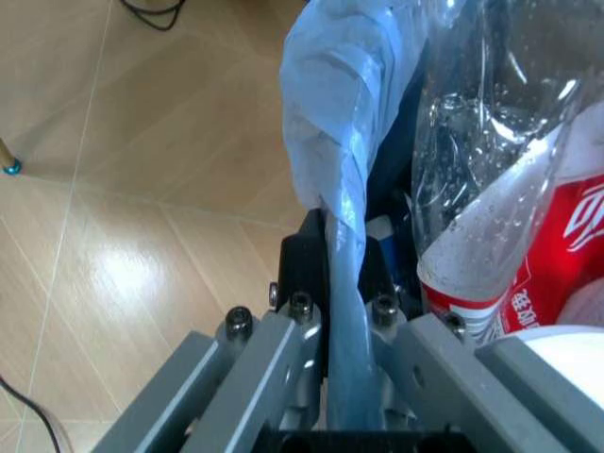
> Which has the lower depth value, the surface at (60,77) or the surface at (30,377)?
the surface at (30,377)
> Tell me the distance from the viewpoint to the surface at (260,151).
0.910 m
> how far is the surface at (131,364) from the surface at (260,151) in real life
0.529 m
> The surface at (131,364) closer than the surface at (275,31)?
yes
> What's the distance to the surface at (63,181) from the camera position?
0.748 m
> How distant is the surface at (60,77) from the surface at (30,377)?
0.542 m
> The surface at (16,228) is how far from the camera?
0.707 m
> Between the surface at (275,31) and the surface at (16,228), what's the distance?
0.790 m
